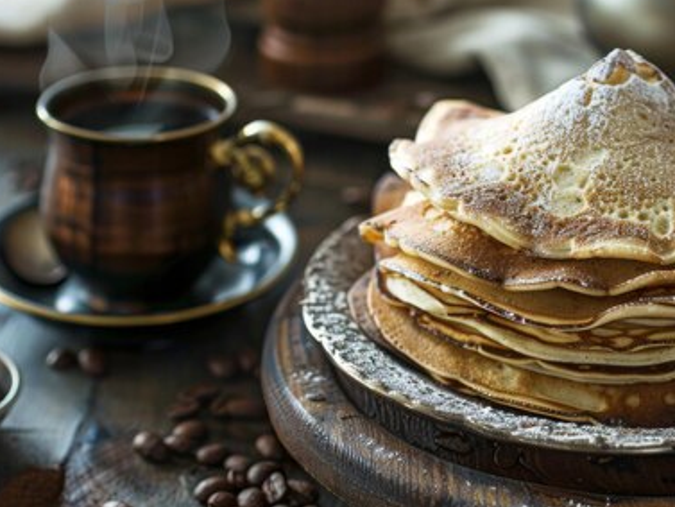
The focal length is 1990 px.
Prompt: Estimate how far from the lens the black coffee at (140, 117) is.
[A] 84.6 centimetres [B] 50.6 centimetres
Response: A

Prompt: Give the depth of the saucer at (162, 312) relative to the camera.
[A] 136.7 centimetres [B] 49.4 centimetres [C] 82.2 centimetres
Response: C

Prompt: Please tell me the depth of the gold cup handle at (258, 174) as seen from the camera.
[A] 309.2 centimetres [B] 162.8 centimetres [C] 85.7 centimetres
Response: C

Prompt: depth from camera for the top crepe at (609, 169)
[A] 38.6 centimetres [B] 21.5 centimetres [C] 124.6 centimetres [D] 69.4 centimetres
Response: D

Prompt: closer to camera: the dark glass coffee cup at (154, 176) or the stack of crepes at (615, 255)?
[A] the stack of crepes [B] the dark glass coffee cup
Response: A

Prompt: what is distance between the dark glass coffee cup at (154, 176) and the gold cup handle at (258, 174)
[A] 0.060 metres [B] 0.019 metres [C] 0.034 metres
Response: A

